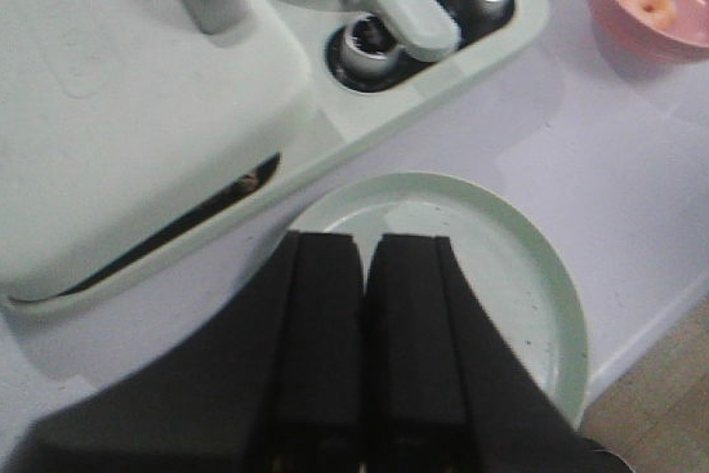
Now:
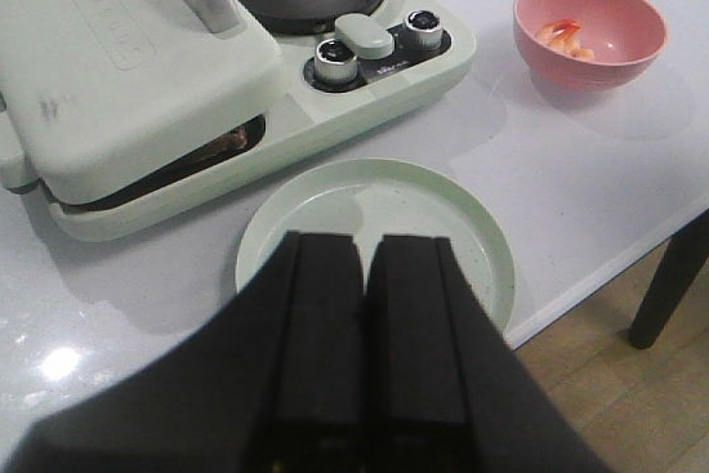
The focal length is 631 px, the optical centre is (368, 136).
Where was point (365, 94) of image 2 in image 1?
[409, 94]
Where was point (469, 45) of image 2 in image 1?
[538, 14]
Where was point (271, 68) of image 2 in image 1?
[297, 95]
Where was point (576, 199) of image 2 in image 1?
[648, 215]
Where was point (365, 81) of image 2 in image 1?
[408, 71]
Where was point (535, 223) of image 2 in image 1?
[601, 251]
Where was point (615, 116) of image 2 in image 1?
[692, 93]
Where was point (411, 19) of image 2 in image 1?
out of view
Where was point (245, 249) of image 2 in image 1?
hidden
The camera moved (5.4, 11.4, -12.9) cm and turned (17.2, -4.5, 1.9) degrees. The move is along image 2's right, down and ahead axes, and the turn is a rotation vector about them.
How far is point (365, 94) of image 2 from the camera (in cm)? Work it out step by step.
Match in image 1: (409, 94)
Lens distortion: small
Corrected for the turn = (409, 94) rotated by (-17.2, 4.5, -1.9) degrees = (463, 284)
Parallax in y = 284 - 94 = 190 px
Pixels from centre = 284 - 136 = 148 px
Depth = (focal length * move down - pixels from centre * move ahead) / parallax = (631 * 11.4 - 148 * (-12.9)) / 190 = (7193.4 - (-1909.2)) / 190 = 9102.6 / 190 = 47.9 cm
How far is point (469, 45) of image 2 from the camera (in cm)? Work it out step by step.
Match in image 1: (538, 14)
Lens distortion: small
Corrected for the turn = (538, 14) rotated by (-17.2, 4.5, -1.9) degrees = (589, 198)
Parallax in y = 198 - 45 = 153 px
Pixels from centre = 198 - 136 = 62 px
Depth = (focal length * move down - pixels from centre * move ahead) / parallax = (631 * 11.4 - 62 * (-12.9)) / 153 = (7193.4 - (-799.8)) / 153 = 7993.2 / 153 = 52.2 cm
